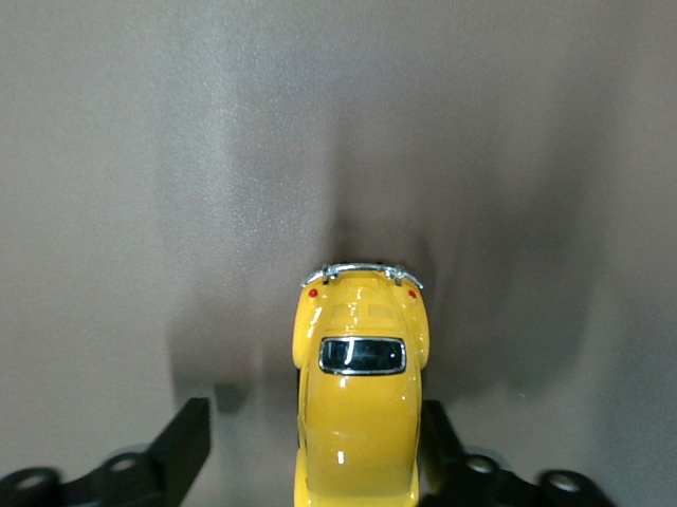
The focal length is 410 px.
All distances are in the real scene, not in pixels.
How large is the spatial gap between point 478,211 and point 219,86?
0.298 ft

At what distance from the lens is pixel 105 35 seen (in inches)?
4.78

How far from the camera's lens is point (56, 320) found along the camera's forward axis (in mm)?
144

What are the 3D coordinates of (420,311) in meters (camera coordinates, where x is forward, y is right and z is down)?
(0.126, 0.024, 0.016)

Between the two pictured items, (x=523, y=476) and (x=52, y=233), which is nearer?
(x=52, y=233)

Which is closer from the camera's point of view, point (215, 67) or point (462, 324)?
point (215, 67)

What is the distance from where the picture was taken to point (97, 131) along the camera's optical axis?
5.05 inches

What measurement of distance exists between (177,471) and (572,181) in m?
0.154

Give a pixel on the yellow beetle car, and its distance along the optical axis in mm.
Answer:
(360, 413), 115 mm

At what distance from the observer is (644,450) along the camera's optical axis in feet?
0.511

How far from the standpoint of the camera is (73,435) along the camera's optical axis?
156 millimetres

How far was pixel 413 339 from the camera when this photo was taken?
0.122m

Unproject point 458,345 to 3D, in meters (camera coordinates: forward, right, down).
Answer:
(0.146, 0.041, 0.031)

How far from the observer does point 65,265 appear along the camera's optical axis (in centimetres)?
13.9

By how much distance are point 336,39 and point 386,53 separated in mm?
15

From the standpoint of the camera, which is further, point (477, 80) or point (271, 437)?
point (271, 437)

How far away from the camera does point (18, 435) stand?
0.512 ft

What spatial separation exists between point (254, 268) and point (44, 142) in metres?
0.077
